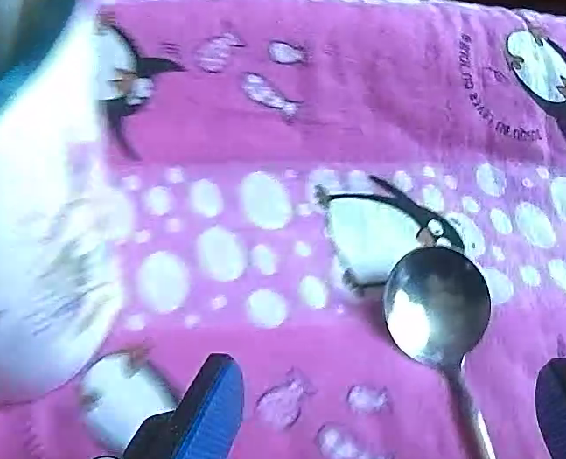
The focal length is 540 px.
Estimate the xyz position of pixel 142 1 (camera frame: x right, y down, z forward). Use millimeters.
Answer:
(-62, -94, 207)

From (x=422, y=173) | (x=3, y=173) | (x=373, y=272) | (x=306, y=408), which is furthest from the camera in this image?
(x=422, y=173)

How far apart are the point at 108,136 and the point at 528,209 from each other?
17.5 centimetres

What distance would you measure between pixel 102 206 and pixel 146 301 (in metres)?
0.048

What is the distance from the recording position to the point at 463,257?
0.632 ft

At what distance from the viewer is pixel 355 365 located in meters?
0.172

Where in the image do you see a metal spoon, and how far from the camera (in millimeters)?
(440, 314), 182 millimeters

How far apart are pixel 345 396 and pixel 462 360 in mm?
43

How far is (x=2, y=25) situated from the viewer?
0.106 m

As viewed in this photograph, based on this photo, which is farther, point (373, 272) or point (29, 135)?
point (373, 272)

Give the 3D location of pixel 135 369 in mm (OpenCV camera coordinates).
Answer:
(-50, 45, 168)

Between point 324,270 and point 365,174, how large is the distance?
0.045m

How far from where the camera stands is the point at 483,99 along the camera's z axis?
21.2 centimetres

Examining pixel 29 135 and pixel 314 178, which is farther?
pixel 314 178

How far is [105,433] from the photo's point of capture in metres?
0.155

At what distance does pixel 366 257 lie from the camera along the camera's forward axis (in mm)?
196

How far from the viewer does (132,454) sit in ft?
0.286

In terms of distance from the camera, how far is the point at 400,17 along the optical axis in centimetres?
21.1
